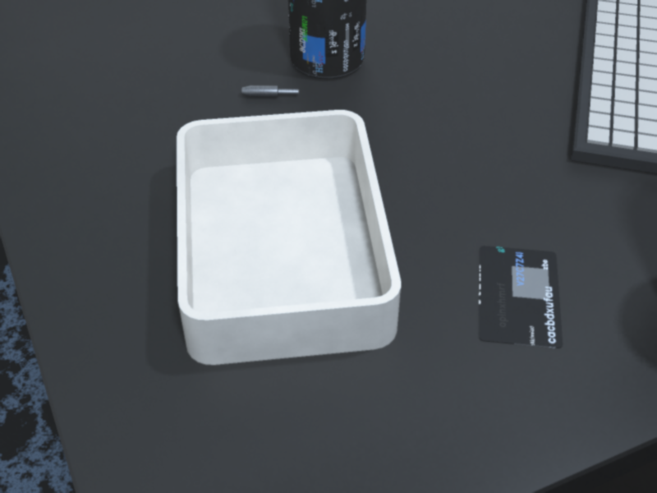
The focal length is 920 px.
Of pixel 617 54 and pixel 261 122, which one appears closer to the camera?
pixel 261 122

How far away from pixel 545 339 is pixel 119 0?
0.536 meters

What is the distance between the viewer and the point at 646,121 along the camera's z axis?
728 millimetres

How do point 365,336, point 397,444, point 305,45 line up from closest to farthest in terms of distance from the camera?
point 397,444, point 365,336, point 305,45

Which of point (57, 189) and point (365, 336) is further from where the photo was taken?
point (57, 189)

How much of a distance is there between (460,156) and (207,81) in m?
0.231

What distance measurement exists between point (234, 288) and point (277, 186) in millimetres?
105

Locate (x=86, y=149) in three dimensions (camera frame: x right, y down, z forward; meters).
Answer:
(-0.193, -0.077, 0.730)

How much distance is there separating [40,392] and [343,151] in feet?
3.748

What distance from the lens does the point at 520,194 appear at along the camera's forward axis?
27.32 inches

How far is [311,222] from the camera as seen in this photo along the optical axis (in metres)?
0.669

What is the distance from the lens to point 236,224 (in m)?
0.667

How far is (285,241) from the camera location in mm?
656

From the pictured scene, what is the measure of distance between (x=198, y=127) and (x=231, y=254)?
0.104 metres

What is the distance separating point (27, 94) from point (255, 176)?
0.227 meters

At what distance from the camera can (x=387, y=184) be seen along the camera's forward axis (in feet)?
2.302

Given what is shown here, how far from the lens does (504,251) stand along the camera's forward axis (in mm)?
652

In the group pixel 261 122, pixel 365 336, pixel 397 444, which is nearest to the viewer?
pixel 397 444

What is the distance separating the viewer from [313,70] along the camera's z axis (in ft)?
2.581

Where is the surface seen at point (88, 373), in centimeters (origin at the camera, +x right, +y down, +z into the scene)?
(-15.2, 8.0, 58.0)

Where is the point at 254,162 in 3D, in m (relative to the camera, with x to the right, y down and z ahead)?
(-0.057, -0.065, 0.712)

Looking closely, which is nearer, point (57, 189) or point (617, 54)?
point (57, 189)

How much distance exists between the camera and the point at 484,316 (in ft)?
2.003
